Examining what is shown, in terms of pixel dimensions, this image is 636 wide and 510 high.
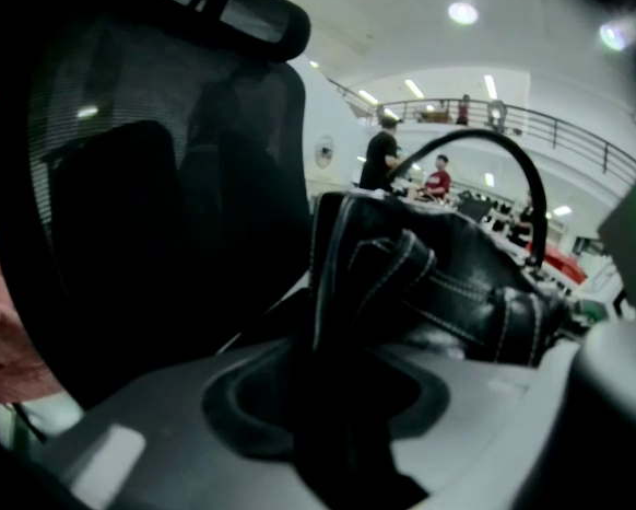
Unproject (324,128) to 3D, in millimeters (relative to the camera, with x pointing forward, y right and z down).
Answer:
(2277, 85, -2041)

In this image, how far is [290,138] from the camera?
0.919 feet

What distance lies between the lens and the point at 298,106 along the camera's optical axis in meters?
0.289

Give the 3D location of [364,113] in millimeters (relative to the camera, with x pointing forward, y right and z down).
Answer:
(3778, 1306, -4093)

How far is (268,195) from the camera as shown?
25.6 cm

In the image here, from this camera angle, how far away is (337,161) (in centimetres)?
270.3

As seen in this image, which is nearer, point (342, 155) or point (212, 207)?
point (212, 207)

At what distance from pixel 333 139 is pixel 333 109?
517 mm

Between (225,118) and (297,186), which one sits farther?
(297,186)

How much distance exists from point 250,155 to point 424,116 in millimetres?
5406

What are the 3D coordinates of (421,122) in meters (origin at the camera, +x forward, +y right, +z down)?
(3.251, 2.744, -3.597)

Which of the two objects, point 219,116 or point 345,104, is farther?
point 345,104

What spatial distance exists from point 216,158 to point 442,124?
504.8cm

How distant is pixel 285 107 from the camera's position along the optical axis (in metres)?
0.257

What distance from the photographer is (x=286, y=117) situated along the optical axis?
0.264 m

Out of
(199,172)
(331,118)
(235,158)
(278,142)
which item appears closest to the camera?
(199,172)

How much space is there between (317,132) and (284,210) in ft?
8.769

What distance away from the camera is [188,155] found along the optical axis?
5.56 inches

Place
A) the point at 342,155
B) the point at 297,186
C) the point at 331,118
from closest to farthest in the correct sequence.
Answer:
the point at 297,186
the point at 331,118
the point at 342,155

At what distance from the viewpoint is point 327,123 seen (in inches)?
89.18

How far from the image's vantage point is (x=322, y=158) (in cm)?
248.7

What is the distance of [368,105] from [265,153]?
219.85 inches

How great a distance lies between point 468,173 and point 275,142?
4.813 metres
